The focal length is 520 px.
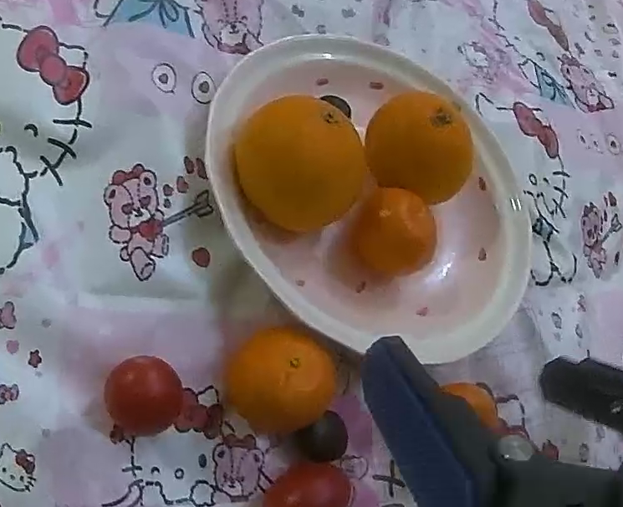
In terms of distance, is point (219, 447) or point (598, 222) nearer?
point (219, 447)

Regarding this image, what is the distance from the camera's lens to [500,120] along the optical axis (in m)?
0.338

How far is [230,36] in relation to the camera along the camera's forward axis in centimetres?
27.9

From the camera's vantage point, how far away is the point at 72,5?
234 millimetres

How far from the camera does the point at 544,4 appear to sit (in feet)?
1.412

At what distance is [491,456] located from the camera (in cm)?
8.0

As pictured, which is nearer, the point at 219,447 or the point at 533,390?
the point at 219,447

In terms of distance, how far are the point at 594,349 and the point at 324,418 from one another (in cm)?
20.7

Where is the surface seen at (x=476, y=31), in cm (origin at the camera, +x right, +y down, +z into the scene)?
(14.2, -17.0, 37.5)

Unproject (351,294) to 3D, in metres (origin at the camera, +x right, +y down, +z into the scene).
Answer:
(0.020, 0.020, 0.256)

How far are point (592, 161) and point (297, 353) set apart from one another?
11.92 inches

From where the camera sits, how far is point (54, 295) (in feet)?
0.622

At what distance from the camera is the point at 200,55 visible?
261 millimetres

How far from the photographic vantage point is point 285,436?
0.221 meters

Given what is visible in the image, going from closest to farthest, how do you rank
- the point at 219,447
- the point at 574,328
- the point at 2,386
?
1. the point at 2,386
2. the point at 219,447
3. the point at 574,328

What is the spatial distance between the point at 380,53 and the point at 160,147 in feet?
0.527

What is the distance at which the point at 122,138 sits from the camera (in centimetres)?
22.3

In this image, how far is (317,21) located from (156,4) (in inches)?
4.07

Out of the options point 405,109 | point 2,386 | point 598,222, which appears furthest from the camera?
point 598,222

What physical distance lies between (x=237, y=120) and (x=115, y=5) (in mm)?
98

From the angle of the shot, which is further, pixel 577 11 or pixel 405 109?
pixel 577 11

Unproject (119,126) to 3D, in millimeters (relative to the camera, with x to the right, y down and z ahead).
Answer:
(-89, -59, 223)

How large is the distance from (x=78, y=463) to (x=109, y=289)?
0.243ft
